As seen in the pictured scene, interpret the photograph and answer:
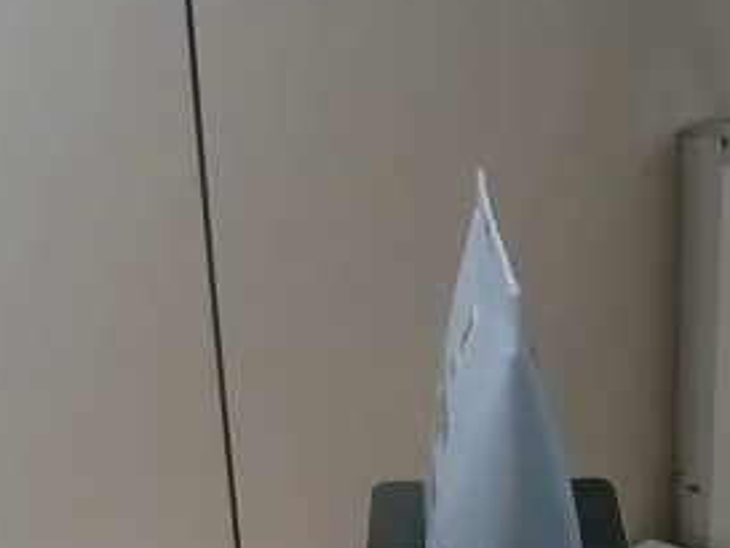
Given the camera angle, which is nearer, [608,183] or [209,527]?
[209,527]

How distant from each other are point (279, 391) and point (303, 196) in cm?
11.2

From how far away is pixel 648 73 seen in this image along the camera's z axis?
800mm

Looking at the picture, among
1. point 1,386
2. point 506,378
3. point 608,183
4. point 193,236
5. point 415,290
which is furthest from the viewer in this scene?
point 608,183

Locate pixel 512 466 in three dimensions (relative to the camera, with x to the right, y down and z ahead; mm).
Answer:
(18, 24, 128)

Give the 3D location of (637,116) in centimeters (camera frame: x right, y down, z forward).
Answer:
(20.8, -11.9, 80.2)

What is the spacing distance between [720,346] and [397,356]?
334 millimetres

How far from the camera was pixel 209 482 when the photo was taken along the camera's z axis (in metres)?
0.584

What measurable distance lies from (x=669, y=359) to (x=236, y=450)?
458 mm

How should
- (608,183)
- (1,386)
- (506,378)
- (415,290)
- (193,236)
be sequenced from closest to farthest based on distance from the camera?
(506,378) → (1,386) → (193,236) → (415,290) → (608,183)

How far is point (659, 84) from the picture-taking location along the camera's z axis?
2.668ft

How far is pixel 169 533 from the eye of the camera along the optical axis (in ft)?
1.865

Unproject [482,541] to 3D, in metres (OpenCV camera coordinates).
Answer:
(0.015, 0.034, 0.129)

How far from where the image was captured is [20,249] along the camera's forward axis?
48.3cm

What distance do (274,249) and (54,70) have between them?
6.03 inches

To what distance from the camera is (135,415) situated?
0.541 m

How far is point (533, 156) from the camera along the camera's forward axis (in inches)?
28.60

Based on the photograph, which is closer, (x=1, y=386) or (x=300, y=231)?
(x=1, y=386)

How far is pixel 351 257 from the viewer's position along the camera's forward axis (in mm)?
630

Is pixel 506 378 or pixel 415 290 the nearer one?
pixel 506 378

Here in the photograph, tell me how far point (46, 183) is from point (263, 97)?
0.129m

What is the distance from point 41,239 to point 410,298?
0.255 meters

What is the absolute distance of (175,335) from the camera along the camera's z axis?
551 millimetres
